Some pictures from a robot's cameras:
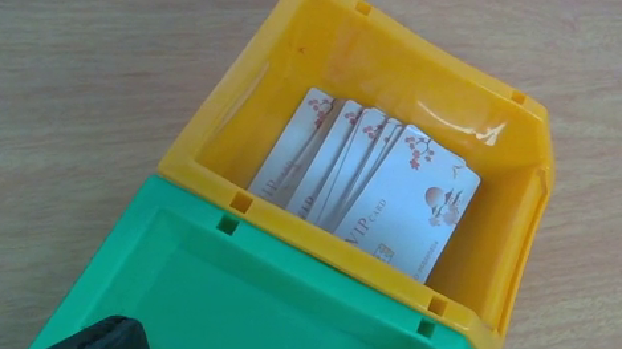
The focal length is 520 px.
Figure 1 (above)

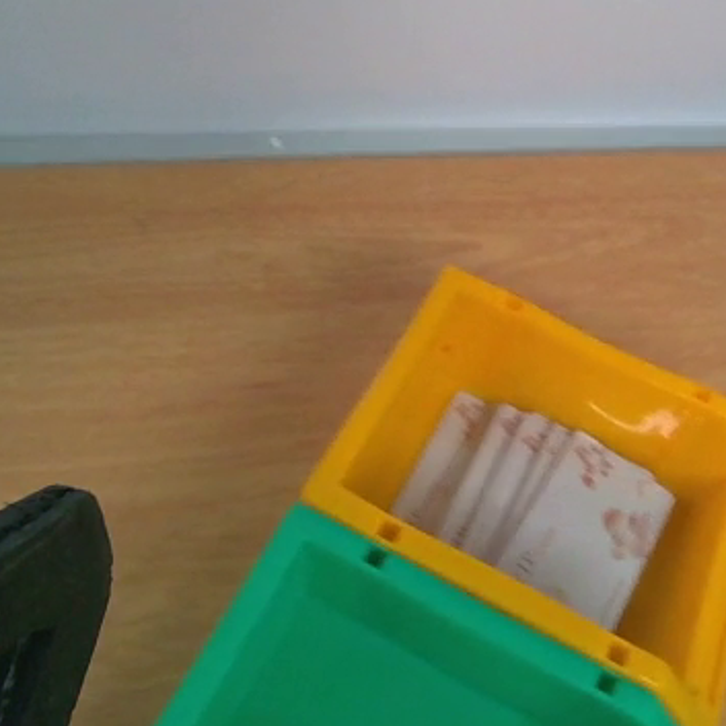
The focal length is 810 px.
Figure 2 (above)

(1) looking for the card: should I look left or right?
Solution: Right
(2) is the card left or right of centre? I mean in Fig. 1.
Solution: Right
